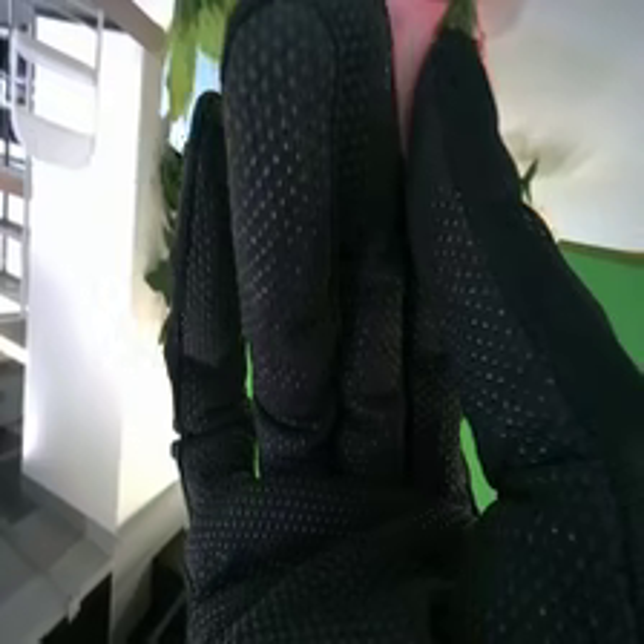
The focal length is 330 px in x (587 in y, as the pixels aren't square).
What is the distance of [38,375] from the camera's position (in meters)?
2.72

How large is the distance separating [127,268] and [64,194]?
65.7 centimetres

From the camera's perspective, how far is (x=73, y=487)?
270.4cm

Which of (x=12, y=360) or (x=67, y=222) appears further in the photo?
(x=12, y=360)

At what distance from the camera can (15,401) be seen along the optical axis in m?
3.23

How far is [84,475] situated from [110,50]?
6.384 feet

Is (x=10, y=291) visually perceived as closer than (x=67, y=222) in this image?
No

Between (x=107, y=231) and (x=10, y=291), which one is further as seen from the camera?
(x=10, y=291)

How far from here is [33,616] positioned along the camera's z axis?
221.3cm

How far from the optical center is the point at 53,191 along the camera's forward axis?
2619 mm

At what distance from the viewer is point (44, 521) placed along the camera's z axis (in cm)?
271.1

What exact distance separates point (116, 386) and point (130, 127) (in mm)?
1157

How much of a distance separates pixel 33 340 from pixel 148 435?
1.03 m

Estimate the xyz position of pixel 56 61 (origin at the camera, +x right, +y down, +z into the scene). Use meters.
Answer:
(-1.584, -0.855, 1.895)

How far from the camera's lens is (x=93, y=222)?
2.57 metres

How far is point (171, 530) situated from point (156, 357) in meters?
1.08

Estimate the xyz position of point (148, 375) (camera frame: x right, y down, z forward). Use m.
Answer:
(-1.525, 0.267, 2.780)

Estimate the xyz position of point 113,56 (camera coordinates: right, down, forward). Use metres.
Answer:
(-1.638, -1.149, 2.489)

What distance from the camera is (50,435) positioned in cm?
272.4

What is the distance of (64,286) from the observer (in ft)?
8.65

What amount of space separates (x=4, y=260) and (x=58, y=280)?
1237mm
